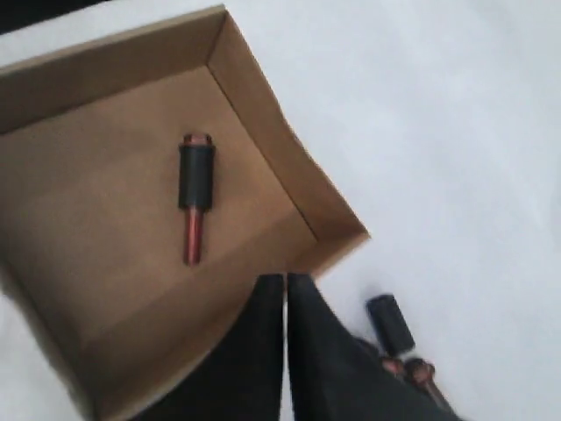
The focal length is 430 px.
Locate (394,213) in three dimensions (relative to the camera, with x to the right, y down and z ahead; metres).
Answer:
(0.075, 0.014, 0.284)

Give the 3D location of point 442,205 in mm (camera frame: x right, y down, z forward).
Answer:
(111, 10, 301)

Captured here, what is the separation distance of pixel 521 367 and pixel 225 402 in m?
0.304

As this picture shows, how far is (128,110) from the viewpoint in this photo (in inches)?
9.00

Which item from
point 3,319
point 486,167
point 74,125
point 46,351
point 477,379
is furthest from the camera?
point 486,167

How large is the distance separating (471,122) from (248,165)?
185mm

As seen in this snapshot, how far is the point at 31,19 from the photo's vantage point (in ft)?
0.714

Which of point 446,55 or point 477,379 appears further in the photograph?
point 446,55

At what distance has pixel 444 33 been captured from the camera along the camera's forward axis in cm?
34.0

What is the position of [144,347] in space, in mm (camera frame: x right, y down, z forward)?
(-65, 75, 208)

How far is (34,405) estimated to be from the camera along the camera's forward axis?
0.620 ft

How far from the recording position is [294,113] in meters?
0.269

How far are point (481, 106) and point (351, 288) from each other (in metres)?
0.185

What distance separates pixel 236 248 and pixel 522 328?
0.706 ft

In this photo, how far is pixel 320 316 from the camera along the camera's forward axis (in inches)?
3.62

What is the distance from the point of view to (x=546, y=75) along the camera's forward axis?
0.377 metres

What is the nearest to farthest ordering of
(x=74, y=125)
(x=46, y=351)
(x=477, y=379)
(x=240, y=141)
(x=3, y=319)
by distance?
(x=46, y=351), (x=3, y=319), (x=74, y=125), (x=240, y=141), (x=477, y=379)

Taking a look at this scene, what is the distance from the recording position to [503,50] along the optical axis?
363 mm

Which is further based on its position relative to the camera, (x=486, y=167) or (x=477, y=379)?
(x=486, y=167)

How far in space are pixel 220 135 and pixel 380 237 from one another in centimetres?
11.9

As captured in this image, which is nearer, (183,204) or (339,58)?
(183,204)

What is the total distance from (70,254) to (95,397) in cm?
6.5

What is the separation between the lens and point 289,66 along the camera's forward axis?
0.276 meters
